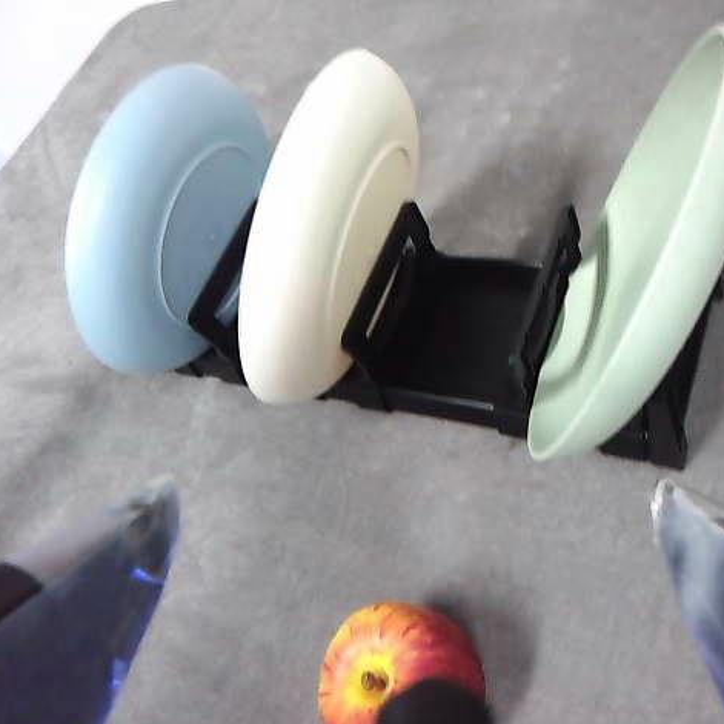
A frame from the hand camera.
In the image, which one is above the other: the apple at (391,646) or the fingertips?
the fingertips
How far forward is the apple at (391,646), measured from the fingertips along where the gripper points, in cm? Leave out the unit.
12.1
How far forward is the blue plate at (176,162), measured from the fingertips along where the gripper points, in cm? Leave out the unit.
28.5
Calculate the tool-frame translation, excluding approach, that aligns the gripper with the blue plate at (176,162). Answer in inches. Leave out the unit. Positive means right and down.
-5.3, -1.5
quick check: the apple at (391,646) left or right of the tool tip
left
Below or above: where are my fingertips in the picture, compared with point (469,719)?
above
